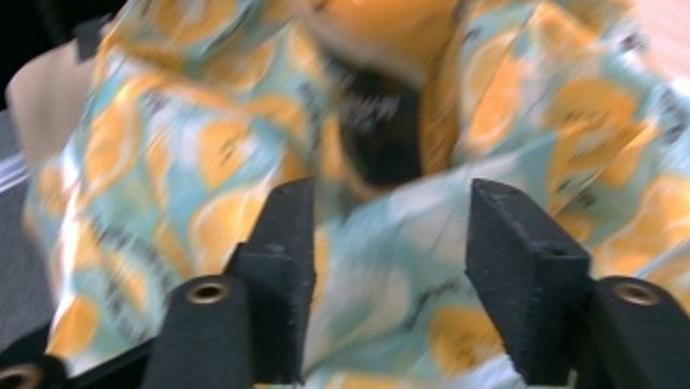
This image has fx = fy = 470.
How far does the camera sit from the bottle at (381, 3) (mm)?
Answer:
130 mm.
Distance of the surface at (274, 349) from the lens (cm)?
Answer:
7.8 cm.
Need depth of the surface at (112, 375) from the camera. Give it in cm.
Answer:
6.4 cm.
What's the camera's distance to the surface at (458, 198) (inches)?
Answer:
5.7 in.
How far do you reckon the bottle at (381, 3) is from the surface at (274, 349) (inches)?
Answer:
3.9 in.
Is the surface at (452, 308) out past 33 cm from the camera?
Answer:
No.
